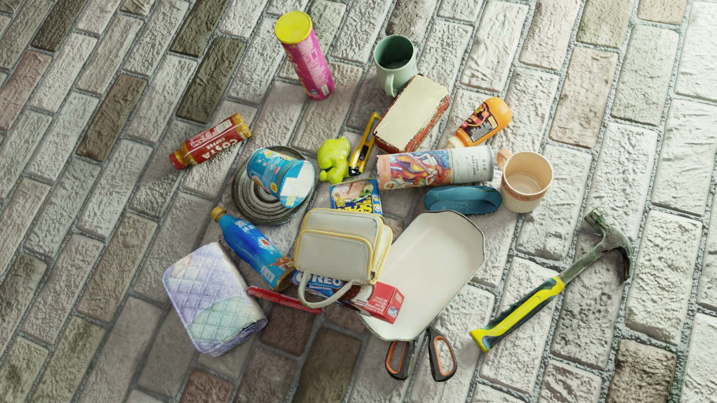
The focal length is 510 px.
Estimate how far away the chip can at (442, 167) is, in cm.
97.7
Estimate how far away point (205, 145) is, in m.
1.078
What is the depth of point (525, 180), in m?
0.894
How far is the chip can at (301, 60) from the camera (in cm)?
104.1
